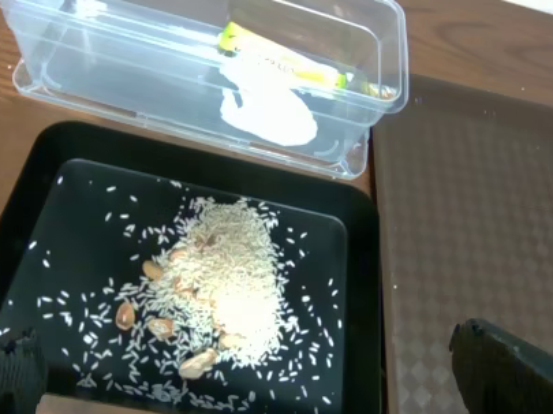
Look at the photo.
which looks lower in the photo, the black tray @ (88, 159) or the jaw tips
the jaw tips
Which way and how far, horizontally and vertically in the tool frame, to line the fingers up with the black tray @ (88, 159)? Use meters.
0.130 m to the left and 0.067 m down
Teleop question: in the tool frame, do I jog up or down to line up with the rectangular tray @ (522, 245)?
down
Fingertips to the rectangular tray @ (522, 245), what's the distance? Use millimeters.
420 mm
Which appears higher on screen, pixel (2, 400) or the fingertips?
the fingertips
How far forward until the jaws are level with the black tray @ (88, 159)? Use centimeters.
27.0 cm
